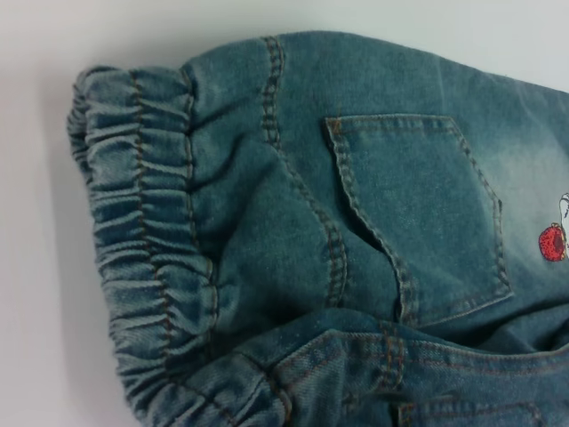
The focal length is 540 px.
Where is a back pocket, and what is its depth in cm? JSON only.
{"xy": [415, 187], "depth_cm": 29.1}
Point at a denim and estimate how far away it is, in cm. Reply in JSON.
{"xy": [324, 208], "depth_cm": 23.9}
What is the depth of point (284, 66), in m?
0.242
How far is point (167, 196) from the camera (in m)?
0.197
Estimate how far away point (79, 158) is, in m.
0.193
